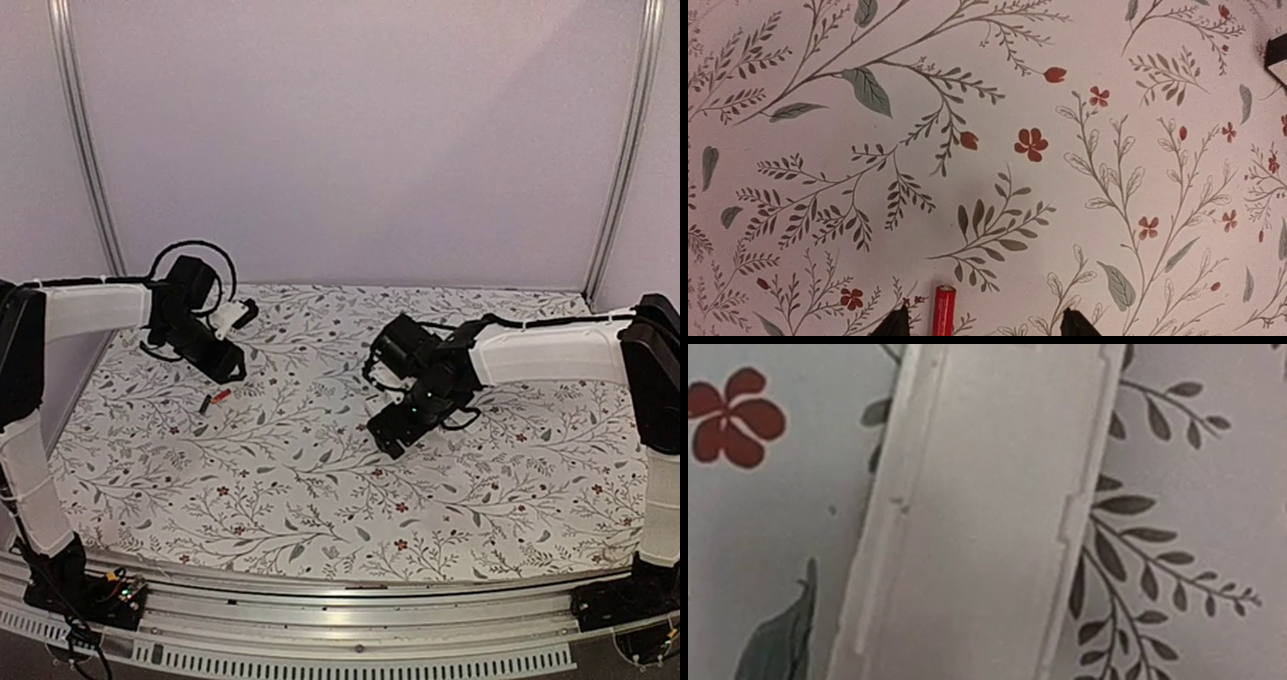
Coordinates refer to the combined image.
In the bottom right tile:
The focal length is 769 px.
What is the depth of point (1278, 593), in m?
0.128
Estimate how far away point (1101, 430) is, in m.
0.099
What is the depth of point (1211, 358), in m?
0.125
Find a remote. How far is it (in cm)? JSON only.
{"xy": [972, 604], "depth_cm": 9.9}
